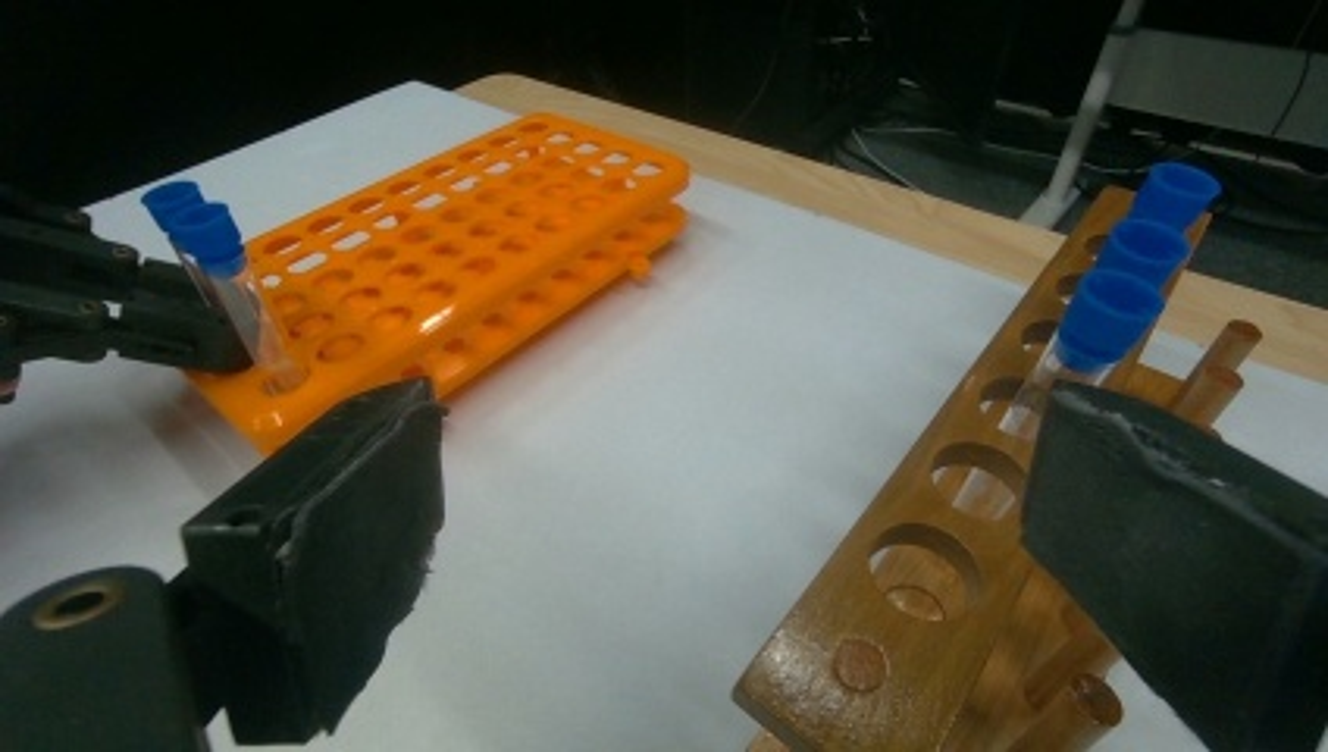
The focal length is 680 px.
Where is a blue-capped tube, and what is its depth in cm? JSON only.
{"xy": [205, 233], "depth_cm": 20.0}
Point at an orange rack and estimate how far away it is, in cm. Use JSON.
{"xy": [418, 274], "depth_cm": 30.1}
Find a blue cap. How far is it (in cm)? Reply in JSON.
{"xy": [1119, 305], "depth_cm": 14.5}
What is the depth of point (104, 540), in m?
0.258
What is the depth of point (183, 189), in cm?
21.3
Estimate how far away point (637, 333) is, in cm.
33.4
